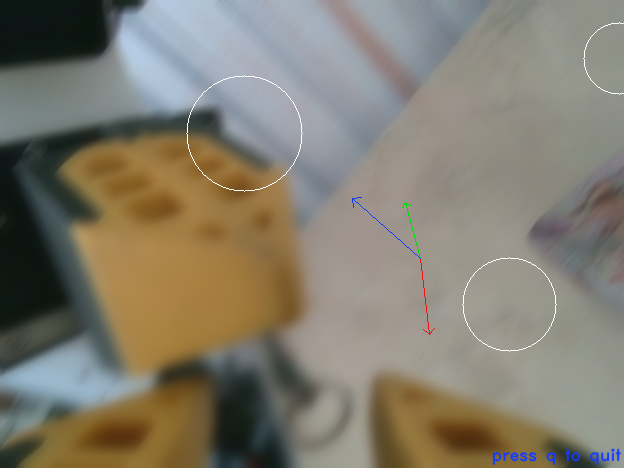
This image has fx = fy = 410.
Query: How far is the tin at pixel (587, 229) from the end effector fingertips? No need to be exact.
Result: The gap is 23 centimetres.
